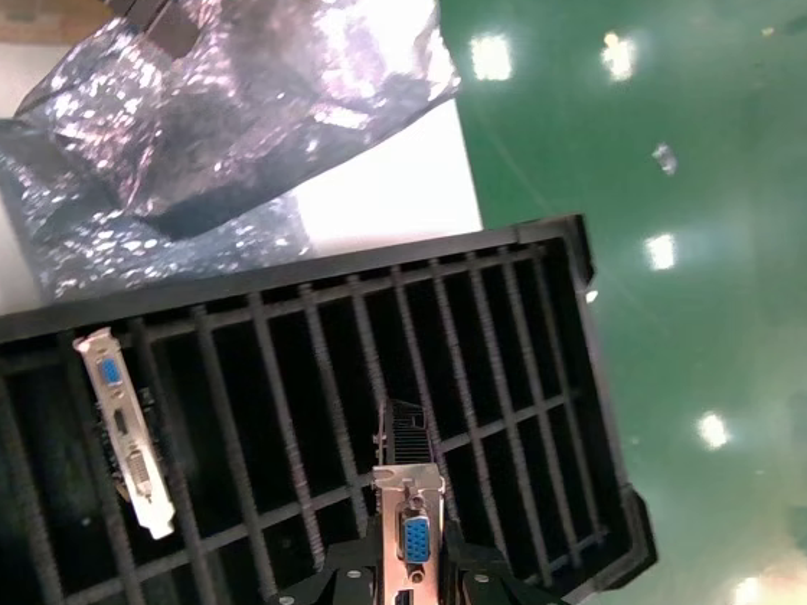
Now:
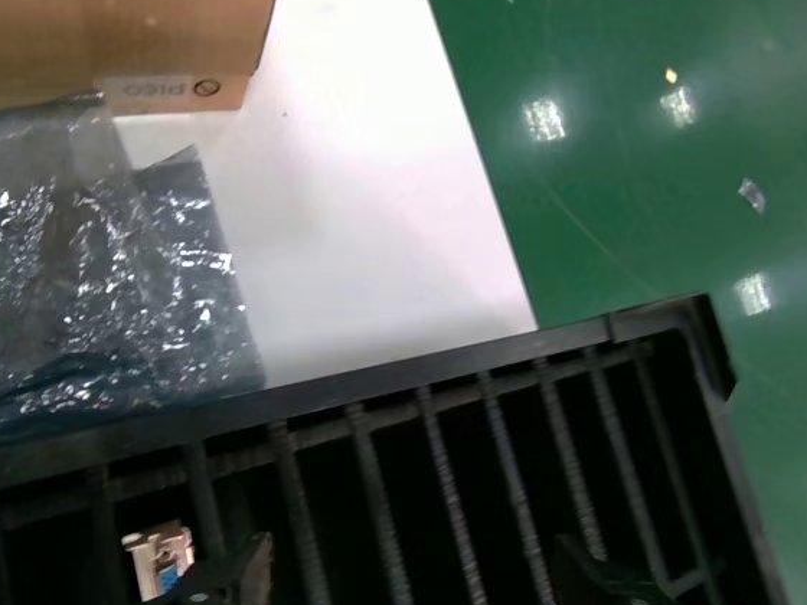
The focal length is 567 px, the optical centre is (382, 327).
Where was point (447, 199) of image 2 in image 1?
[402, 133]
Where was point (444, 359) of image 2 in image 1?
[411, 248]
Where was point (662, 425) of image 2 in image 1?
[546, 302]
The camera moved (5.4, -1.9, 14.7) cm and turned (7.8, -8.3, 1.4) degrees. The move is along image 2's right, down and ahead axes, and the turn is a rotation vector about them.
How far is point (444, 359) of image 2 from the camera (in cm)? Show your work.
Same point in image 1: (411, 248)
Lens distortion: small
With the camera's turn undone = (411, 248) rotated by (-7.8, 8.3, -1.4) degrees = (493, 323)
Disparity in x = 493 - 444 = 49 px
Pixels from centre = 493 - 382 = 111 px
Depth = (focal length * move right - pixels from centre * move ahead) / disparity = (567 * 5.4 - 111 * 14.7) / 49 = (3061.8 - 1631.7) / 49 = 1430.1 / 49 = 29.2 cm
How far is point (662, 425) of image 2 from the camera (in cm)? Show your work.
Same point in image 1: (546, 302)
Lens distortion: small
With the camera's turn undone = (546, 302) rotated by (-7.8, 8.3, -1.4) degrees = (641, 375)
Disparity in y = 375 - 425 = -50 px
Pixels from centre = 375 - 327 = 48 px
Depth = (focal length * move down - pixels from centre * move ahead) / disparity = (567 * (-1.9) - 48 * 14.7) / (-50) = (-1077.3 - 705.6) / (-50) = -1782.9 / (-50) = 35.7 cm
